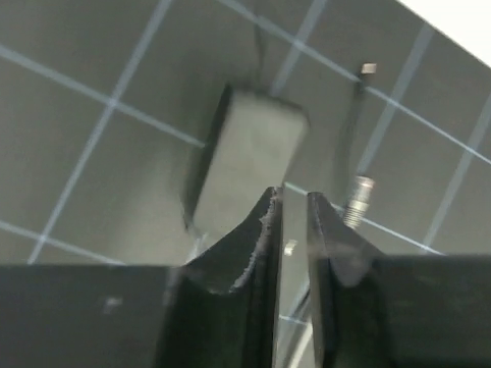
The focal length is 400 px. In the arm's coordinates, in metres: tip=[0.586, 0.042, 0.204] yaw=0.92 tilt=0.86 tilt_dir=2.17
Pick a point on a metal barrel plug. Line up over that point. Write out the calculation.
Metal barrel plug: at (360, 198)
Going straight down, the gripper lands at: (218, 154)
Offset right in the picture ≈ 0.128 m
Offset up in the picture ≈ -0.044 m
Picture right, in the arm's axes = (cos(yaw), sin(yaw)) = (cos(0.92), sin(0.92)) = (0.606, 0.796)
Picture up, in the arm's axes = (-sin(yaw), cos(yaw)) = (-0.796, 0.606)
Move = offset right · picture right + offset up · picture up = 0.128 · (0.606, 0.796) + (-0.044) · (-0.796, 0.606) = (0.113, 0.075) m
Goal = tip + move = (0.586, 0.042) + (0.113, 0.075) = (0.699, 0.117) m
Length of the move = √(0.113² + 0.075²) = 0.136 m
Lined up before moving (within 0.02 m)? 0.136 ≥ 0.02, so no
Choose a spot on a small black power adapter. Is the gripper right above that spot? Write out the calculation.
Small black power adapter: at (247, 155)
Going straight down, the gripper lands at: (218, 154)
Offset right in the picture ≈ 0.023 m
Offset up in the picture ≈ -0.001 m
Picture right, in the arm's axes = (cos(yaw), sin(yaw)) = (cos(0.92), sin(0.92)) = (0.606, 0.796)
Picture up, in the arm's axes = (-sin(yaw), cos(yaw)) = (-0.796, 0.606)
Move = offset right · picture right + offset up · picture up = 0.023 · (0.606, 0.796) + (-0.001) · (-0.796, 0.606) = (0.015, 0.018) m
Goal = tip + move = (0.586, 0.042) + (0.015, 0.018) = (0.601, 0.060) m
Length of the move = √(0.015² + 0.018²) = 0.023 m
Lined up (within 0.02 m)? 0.023 ≥ 0.02, so no
